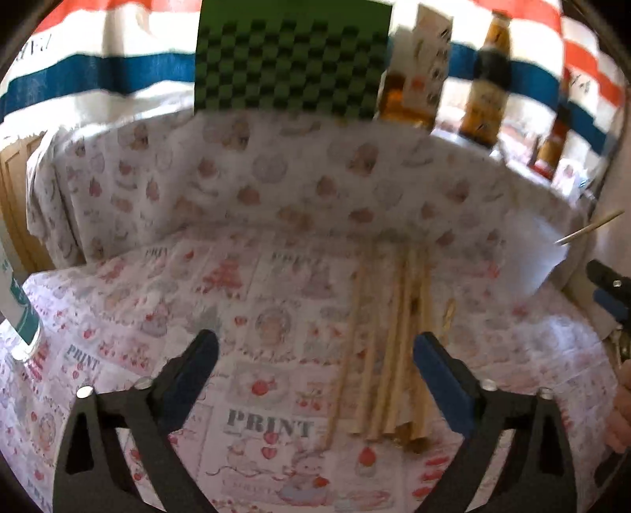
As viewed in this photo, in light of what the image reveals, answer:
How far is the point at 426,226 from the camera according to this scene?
28.8cm

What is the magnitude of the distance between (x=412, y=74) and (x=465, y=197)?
16.6 cm

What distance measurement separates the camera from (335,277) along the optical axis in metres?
0.238

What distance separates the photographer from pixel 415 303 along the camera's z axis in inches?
8.60

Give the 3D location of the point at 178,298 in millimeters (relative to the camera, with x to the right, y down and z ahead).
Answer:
(-121, 31, 190)

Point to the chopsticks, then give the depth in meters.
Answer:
(398, 355), 0.170 meters

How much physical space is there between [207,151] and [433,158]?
0.249 metres

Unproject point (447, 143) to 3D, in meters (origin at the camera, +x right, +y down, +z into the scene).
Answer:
(0.151, -0.136, 0.220)

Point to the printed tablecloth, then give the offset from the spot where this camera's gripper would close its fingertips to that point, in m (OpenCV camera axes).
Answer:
[245, 299], offset (-0.059, -0.004, 0.072)

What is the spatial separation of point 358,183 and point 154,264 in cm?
25.1

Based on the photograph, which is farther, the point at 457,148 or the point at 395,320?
the point at 457,148

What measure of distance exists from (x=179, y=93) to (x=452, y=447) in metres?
0.461

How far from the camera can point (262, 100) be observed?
18.0cm

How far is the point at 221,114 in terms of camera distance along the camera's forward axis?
7.80 inches

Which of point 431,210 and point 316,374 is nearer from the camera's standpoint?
point 316,374

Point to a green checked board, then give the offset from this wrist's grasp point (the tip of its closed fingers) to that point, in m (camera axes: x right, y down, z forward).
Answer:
(292, 59), offset (-0.019, -0.210, 0.023)

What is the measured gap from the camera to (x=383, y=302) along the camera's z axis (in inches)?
8.53

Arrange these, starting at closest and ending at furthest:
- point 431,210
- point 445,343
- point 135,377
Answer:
point 135,377 < point 445,343 < point 431,210

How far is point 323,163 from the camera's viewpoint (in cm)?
23.5

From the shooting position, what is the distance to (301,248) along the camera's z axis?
10.56 inches
